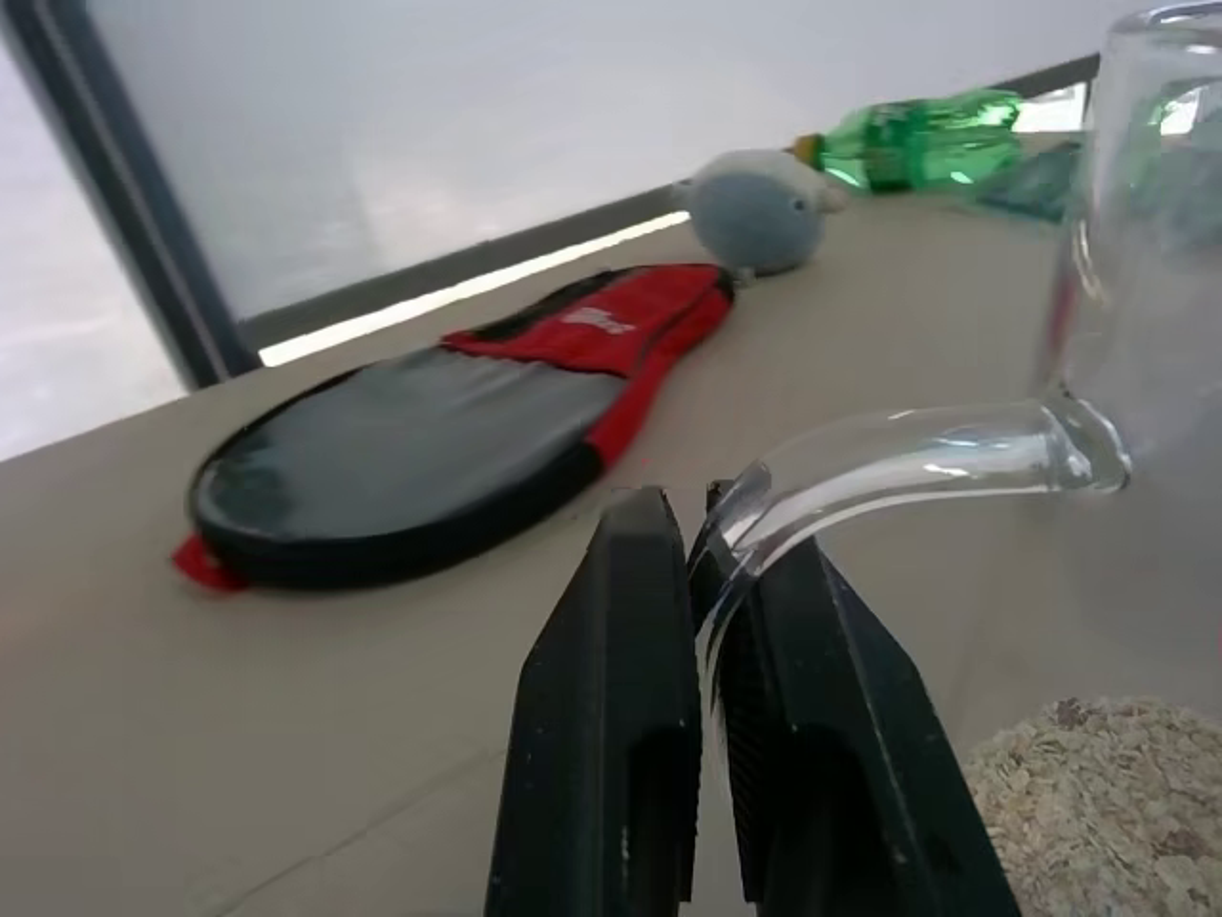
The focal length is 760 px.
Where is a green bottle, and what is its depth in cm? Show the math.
Pixel: (923, 142)
Edge pixels: (902, 101), (915, 188)
Size in pixels = sqrt((915 - 902)^2 + (188 - 101)^2) = 88 px
Actual size ≈ 5.9 cm
Distance = focal length * actual size / size in pixels = 760 * 5.9 / 88 = 51.0 cm
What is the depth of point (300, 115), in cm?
60.1
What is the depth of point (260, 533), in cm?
25.0
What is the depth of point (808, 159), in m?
0.568
